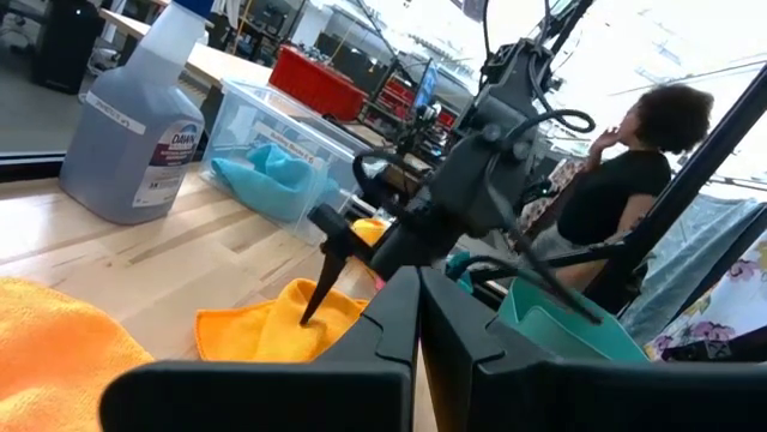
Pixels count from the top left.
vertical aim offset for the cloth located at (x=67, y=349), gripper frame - 10.3 centimeters down
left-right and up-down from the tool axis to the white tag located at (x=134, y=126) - 24.3 centimeters left; 1.5 centimeters up
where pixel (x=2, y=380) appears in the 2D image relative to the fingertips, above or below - below
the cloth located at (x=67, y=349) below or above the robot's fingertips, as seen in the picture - below
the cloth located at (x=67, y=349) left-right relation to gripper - left
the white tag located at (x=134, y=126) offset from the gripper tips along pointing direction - 26.5 centimeters
